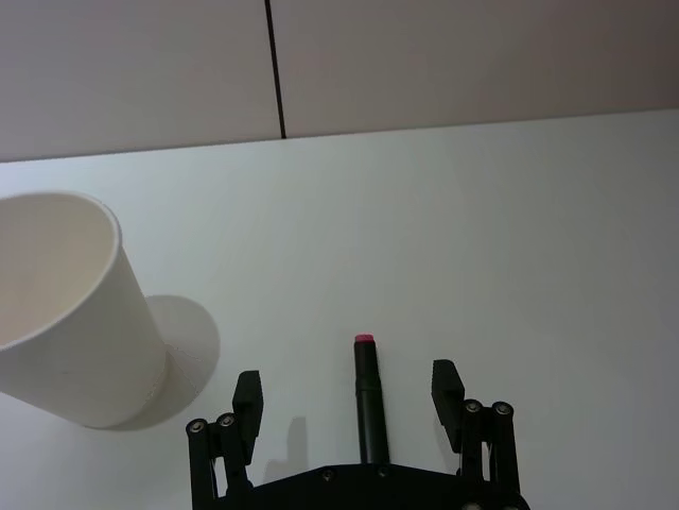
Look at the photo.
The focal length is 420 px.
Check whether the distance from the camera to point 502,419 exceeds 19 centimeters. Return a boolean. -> False
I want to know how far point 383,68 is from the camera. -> 37 centimeters.
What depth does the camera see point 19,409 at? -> 25 centimeters or so.
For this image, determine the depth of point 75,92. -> Roughly 35 centimeters from the viewpoint.
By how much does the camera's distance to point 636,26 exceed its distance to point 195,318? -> Depth difference is 8 centimeters.
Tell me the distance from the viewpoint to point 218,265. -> Around 32 centimeters.
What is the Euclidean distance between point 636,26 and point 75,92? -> My estimate is 49 centimeters.
